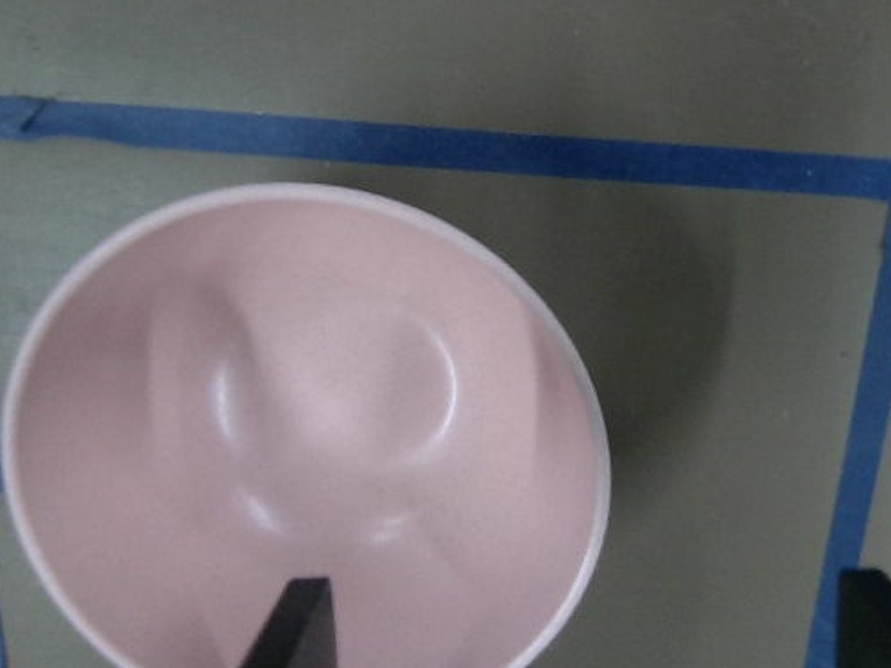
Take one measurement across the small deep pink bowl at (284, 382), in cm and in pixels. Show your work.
True size ≈ 12.1 cm
Edges: (5, 403), (608, 493)
Size in the image = √((608 - 5)² + (493 - 403)²) = 610 px
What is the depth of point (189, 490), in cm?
20.7
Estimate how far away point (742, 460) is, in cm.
22.5
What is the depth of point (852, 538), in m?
0.231
